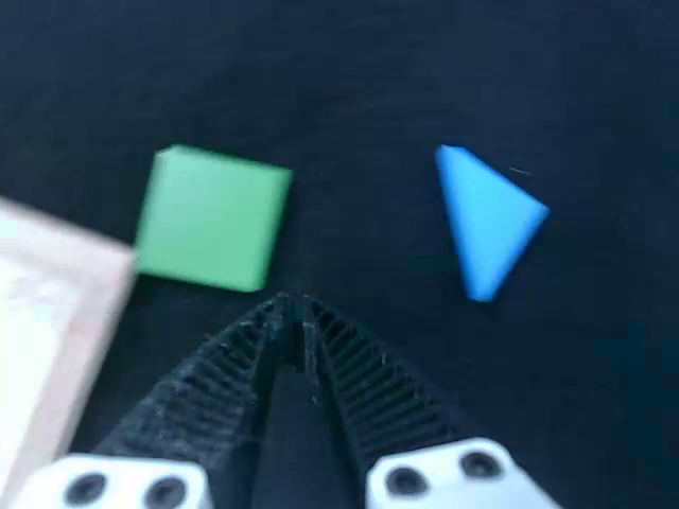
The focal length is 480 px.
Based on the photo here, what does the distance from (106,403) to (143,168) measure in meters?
0.071

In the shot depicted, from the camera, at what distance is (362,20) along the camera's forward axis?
152 millimetres

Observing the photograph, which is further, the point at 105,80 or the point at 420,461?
the point at 105,80

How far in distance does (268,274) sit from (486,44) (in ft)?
0.327

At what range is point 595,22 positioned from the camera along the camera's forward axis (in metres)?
0.155

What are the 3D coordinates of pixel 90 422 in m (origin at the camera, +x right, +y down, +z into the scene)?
(-0.072, 0.052, 0.144)

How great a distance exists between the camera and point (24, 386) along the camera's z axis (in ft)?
0.466

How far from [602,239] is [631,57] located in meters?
0.060

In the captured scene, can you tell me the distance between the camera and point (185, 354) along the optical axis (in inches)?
5.73

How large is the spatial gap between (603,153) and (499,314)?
6.1 centimetres

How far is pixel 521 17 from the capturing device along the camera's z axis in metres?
0.154

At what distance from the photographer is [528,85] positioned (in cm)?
15.3

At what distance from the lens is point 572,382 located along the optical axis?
0.490ft

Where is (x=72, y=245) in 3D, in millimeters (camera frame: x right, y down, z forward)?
(-78, 0, 144)

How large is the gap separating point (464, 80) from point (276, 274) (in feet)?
0.278

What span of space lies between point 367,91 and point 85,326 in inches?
4.38

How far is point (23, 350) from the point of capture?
0.142m

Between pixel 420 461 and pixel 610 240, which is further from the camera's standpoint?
pixel 610 240

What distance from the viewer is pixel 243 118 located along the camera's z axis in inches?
5.86

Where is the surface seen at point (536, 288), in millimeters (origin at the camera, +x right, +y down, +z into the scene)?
(63, 13, 150)
